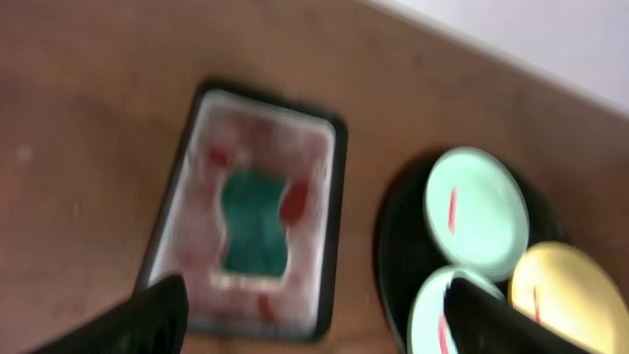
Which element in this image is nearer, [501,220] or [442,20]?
[501,220]

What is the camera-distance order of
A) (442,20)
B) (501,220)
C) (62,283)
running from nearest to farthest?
(62,283) → (501,220) → (442,20)

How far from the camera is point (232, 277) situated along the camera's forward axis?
1.079 ft

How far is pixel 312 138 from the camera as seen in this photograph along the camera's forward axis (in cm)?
41.4

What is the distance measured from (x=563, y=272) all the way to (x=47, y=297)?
0.65 m

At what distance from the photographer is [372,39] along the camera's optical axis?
527 mm

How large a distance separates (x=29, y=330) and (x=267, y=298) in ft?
0.67

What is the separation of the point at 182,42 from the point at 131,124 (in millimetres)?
129

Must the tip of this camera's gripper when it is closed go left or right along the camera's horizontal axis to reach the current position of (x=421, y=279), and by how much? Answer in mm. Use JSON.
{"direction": "right", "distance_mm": 135}

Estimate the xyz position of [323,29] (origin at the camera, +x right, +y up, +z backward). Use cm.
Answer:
(1.0, 22.9, -49.5)

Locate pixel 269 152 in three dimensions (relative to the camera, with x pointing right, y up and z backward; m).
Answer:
(-0.058, 0.030, -0.388)

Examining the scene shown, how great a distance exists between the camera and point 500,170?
1.640ft

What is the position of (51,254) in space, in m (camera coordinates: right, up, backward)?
(-0.246, -0.071, -0.292)

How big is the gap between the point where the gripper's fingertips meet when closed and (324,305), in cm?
27.4

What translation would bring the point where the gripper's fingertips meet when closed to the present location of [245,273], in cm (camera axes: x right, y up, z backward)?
(-7.5, -6.7, -23.9)

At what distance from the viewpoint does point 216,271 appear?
325mm

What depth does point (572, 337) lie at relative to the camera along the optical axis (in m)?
0.46

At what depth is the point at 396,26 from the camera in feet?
1.83

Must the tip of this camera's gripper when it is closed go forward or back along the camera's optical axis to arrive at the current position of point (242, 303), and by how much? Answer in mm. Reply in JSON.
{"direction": "forward", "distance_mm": 229}

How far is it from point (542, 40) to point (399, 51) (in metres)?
0.30

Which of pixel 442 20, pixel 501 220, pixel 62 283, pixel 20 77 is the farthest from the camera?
pixel 442 20

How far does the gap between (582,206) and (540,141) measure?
0.457 ft

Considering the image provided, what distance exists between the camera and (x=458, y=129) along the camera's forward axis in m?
0.53

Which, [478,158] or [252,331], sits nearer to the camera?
[252,331]

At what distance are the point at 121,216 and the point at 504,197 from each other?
526 millimetres

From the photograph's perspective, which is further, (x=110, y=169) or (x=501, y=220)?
(x=501, y=220)

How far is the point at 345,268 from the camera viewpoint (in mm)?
385
